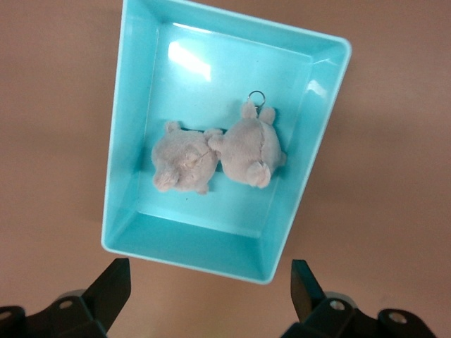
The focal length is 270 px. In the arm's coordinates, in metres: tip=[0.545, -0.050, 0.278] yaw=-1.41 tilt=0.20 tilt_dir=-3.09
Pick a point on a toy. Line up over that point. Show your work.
Toy: at (215, 151)
Where the gripper would land: (223, 171)
Gap right in the image ≈ -0.011 m
Gap up in the image ≈ 0.025 m
Image right, in the arm's axes = (cos(yaw), sin(yaw)) = (cos(-1.41), sin(-1.41)) = (0.160, -0.987)
Image up, in the arm's axes = (-sin(yaw), cos(yaw)) = (0.987, 0.160)
Move = gap right * image right + gap up * image up = -0.011 * (0.160, -0.987) + 0.025 * (0.987, 0.160) = (0.023, 0.015) m
Goal = tip + move = (0.545, -0.050) + (0.023, 0.015) = (0.568, -0.035) m
Distance to move = sqrt(0.023^2 + 0.015^2) = 0.027 m
Lined up before the move (within 0.02 m)? 0.027 >= 0.02, so no
